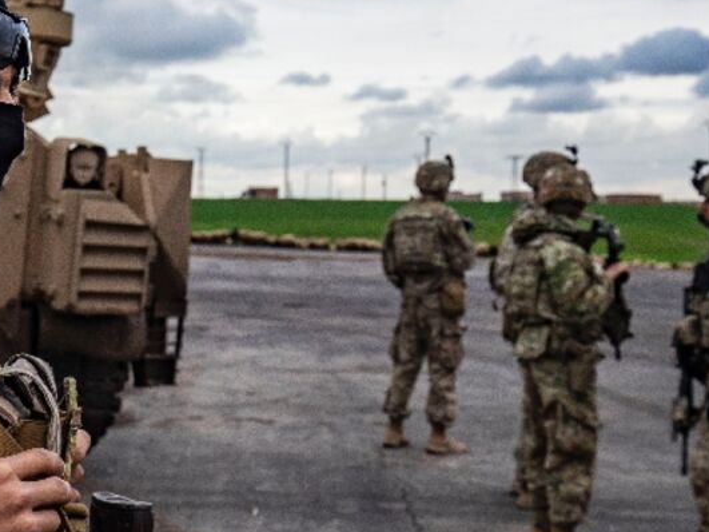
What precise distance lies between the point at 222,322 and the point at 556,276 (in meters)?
10.9

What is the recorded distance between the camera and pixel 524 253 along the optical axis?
676 centimetres

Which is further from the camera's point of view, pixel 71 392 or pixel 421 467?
pixel 421 467

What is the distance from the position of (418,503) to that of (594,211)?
6641cm

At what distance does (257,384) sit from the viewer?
11766mm

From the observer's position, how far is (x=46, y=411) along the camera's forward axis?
5.18 feet

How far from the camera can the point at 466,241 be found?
923 cm

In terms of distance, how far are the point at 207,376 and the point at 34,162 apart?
17.5 feet

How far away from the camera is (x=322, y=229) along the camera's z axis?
53.4 metres

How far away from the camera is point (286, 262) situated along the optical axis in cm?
3156

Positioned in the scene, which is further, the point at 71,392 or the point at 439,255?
the point at 439,255

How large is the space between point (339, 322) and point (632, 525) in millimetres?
10697

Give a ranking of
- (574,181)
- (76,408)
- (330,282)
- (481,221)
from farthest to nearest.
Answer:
(481,221), (330,282), (574,181), (76,408)

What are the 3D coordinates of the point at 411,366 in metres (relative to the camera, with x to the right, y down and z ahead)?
(0.39, 0.70, 9.07)

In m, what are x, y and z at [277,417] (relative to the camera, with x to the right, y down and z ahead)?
(-0.61, 1.19, 10.06)

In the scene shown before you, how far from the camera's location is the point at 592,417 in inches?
253

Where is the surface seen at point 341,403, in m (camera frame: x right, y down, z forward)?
(-0.12, 1.16, 10.96)

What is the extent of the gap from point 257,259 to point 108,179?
24.5m

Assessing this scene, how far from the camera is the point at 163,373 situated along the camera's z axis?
8.47 meters

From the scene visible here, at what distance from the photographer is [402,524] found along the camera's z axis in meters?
6.95

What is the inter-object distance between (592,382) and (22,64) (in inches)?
200

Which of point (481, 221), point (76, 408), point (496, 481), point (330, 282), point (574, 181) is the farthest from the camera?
point (481, 221)
